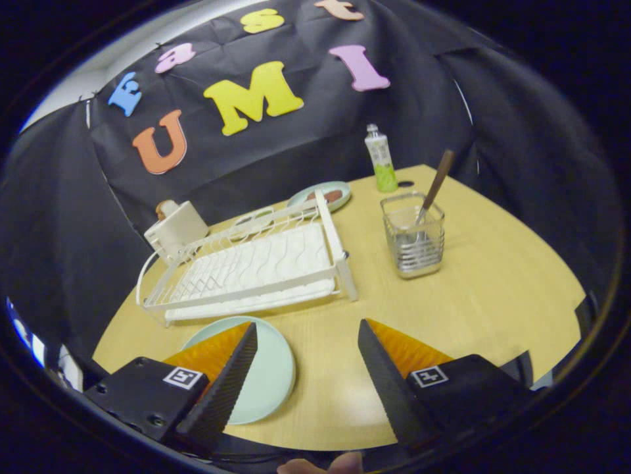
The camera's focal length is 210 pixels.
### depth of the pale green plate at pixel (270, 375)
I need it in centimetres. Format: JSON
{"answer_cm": 19.3}

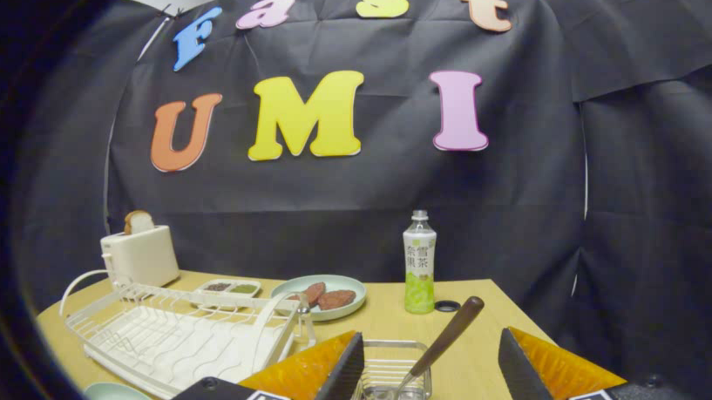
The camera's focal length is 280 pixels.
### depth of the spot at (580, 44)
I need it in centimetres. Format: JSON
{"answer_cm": 59.7}

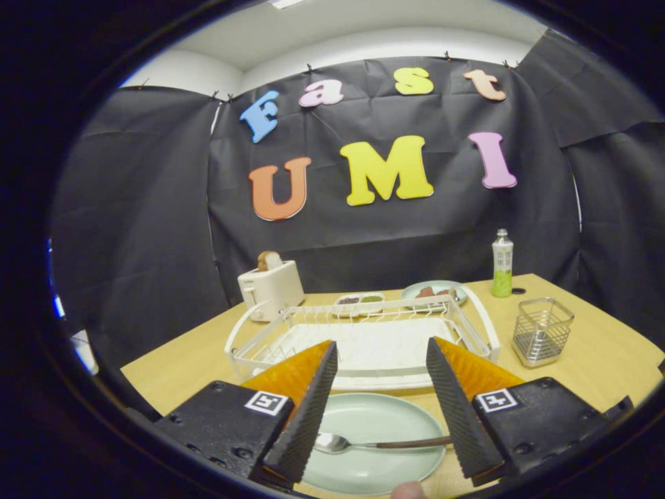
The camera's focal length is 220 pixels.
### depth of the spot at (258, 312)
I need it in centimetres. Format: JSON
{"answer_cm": 60.3}

